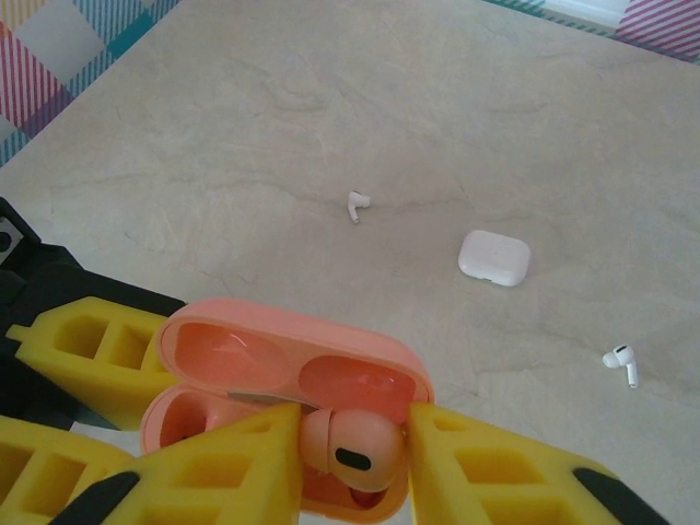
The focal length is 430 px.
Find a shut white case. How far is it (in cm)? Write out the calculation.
Position in the image: (494, 257)
Edges: (460, 248), (527, 267)
Size in the image = √((527 - 460)² + (267 - 248)²) = 70 px
Real size ≈ 6.0 cm
Distance from the camera = focal length · real size / size in the image = 430 · 6.0 / 70 = 36.9 cm
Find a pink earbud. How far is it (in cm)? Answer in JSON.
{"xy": [350, 448], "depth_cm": 8.5}
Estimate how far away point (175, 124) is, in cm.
53.3
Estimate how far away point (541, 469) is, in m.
0.06
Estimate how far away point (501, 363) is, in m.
0.36
